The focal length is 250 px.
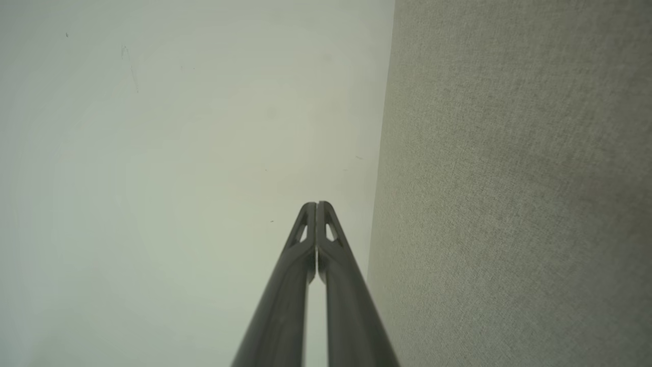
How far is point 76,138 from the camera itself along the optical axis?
1.374 ft

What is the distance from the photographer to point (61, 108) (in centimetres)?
40.0

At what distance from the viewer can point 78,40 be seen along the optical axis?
368 mm

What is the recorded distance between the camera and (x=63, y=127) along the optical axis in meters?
0.412

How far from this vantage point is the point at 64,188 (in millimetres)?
449

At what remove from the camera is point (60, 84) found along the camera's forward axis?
0.387 meters

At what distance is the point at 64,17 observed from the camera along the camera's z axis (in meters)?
0.346
